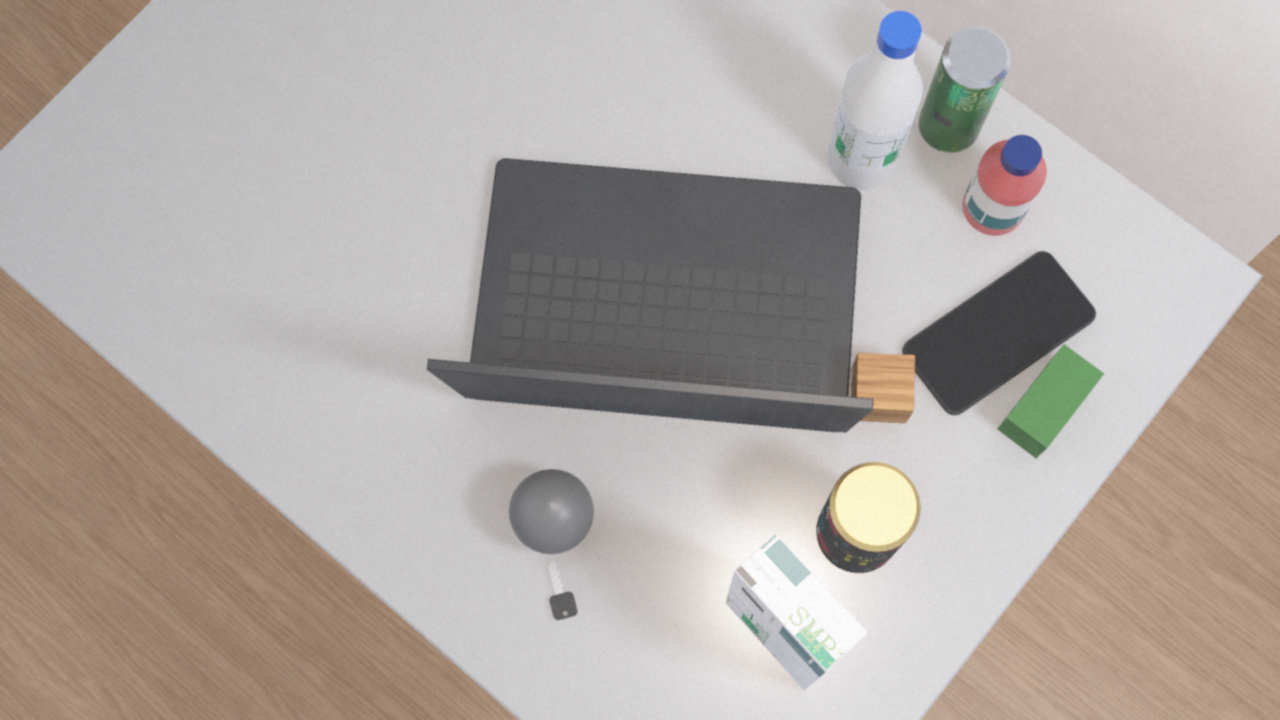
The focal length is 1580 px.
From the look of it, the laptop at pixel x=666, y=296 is 4.3 ft from the camera.
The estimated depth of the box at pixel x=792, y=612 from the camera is 3.5 ft.
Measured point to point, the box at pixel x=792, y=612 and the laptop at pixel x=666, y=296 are 1.1 ft apart.
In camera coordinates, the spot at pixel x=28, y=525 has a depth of 6.7 ft.
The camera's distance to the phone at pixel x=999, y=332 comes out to 4.3 ft.
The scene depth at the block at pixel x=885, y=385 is 4.1 ft.
